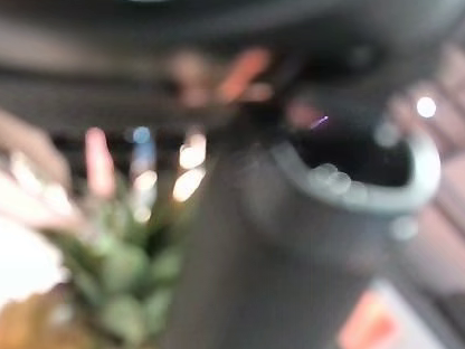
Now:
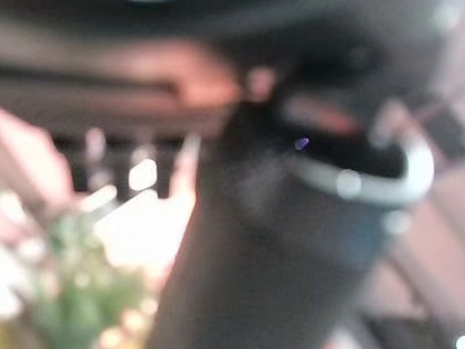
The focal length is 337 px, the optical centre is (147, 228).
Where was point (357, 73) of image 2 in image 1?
on the gripper
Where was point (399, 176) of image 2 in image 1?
on the gripper
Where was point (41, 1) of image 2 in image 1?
on the gripper
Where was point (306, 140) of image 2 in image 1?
on the gripper
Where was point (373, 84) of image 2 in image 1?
on the gripper
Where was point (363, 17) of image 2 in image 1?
on the gripper
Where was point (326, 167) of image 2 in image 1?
on the gripper
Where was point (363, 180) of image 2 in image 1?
on the gripper
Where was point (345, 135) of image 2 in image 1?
on the gripper
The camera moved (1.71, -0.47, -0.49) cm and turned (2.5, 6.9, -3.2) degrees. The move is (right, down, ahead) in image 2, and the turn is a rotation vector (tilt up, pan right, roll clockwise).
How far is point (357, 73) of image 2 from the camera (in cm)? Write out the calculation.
Same point in image 1: it moves with the camera, so can't triangulate
Estimated depth ≈ 4.7 cm
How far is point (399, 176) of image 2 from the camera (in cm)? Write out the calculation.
Same point in image 1: it moves with the camera, so can't triangulate
Estimated depth ≈ 5.9 cm
